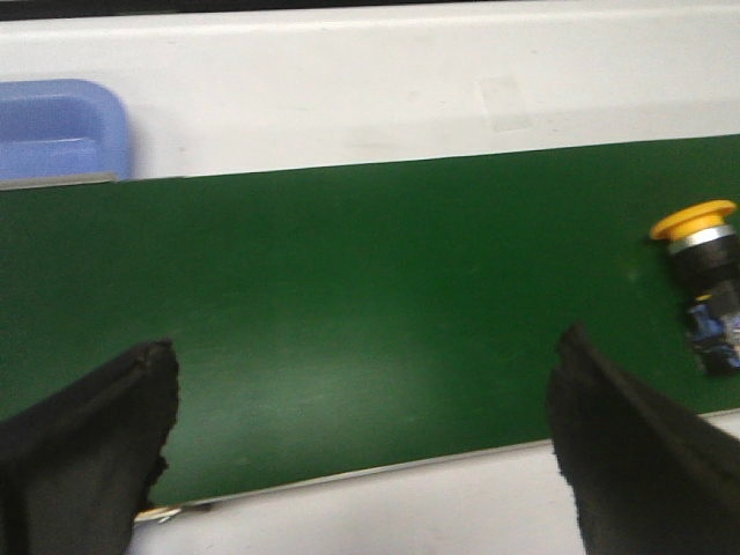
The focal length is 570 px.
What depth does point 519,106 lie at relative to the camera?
1.349 ft

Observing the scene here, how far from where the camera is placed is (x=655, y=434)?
7.4 centimetres

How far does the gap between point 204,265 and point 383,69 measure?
0.721ft

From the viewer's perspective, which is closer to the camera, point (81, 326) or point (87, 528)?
point (87, 528)

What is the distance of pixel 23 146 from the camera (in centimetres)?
35.6

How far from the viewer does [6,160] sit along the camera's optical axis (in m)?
0.350

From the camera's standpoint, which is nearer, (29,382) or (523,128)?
(29,382)

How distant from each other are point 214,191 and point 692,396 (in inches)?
9.81

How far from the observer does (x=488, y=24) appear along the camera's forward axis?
44.4cm

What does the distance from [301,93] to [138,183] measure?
0.154 metres

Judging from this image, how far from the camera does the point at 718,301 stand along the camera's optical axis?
27.0 cm

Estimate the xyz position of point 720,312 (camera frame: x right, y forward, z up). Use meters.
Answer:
(0.164, 0.269, -0.029)

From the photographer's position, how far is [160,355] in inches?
3.98

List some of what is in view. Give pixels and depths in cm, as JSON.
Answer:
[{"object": "belt", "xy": [346, 301], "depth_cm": 27.0}, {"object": "blue tray", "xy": [59, 128], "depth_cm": 35.5}, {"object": "button", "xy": [703, 278], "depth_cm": 27.5}]

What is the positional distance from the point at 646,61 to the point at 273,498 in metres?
0.406

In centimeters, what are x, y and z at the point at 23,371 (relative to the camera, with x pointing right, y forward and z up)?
(-14.7, 24.2, -5.1)

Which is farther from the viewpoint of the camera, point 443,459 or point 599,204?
point 599,204

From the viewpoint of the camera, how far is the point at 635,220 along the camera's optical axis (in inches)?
11.93
